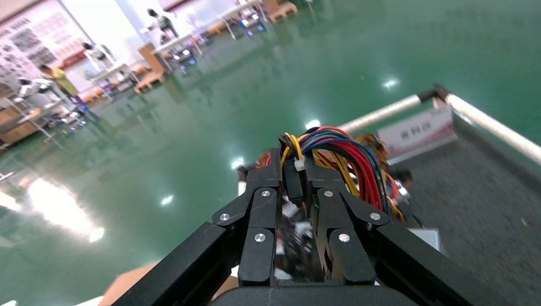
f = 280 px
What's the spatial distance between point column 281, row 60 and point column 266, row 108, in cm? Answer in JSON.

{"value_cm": 179.7}

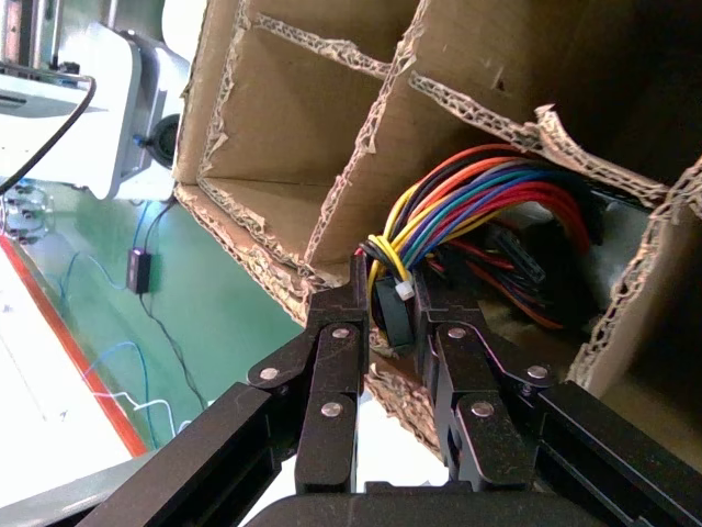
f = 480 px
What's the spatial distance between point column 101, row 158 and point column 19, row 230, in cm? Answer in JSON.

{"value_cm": 256.2}

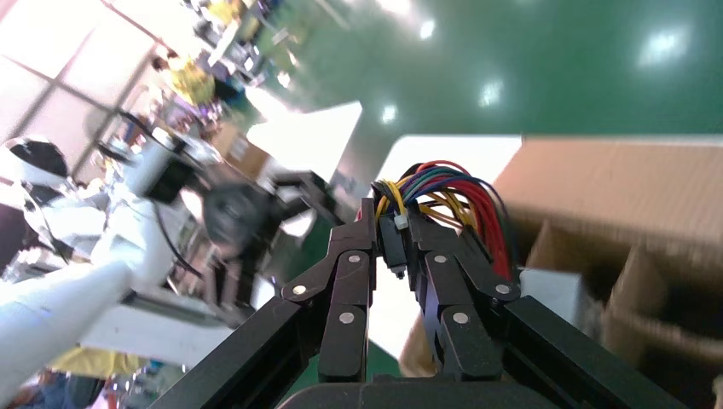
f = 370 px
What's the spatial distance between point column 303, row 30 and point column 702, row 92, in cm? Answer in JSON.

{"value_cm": 506.5}

